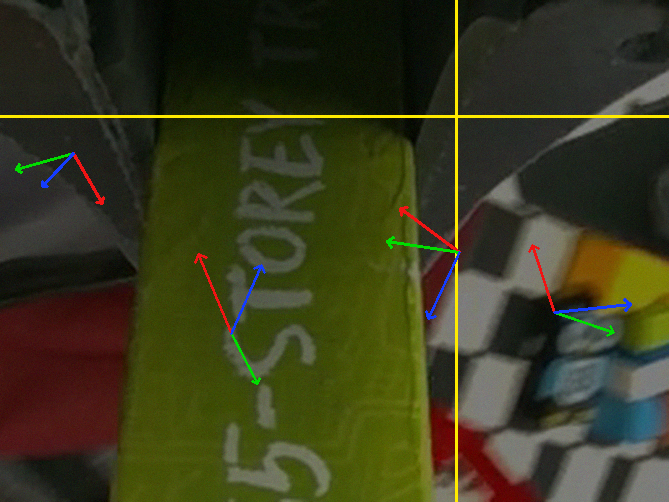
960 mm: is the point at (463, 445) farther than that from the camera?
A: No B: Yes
A: No
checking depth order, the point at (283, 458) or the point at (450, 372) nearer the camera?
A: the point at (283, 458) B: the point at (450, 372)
A: the point at (283, 458)
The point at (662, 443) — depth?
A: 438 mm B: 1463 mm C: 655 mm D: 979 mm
C: 655 mm
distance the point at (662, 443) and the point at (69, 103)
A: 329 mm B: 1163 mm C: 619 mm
C: 619 mm
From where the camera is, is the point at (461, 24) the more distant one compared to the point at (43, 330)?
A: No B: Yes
A: No
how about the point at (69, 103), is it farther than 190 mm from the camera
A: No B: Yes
A: No
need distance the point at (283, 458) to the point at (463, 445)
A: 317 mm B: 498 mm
B: 498 mm
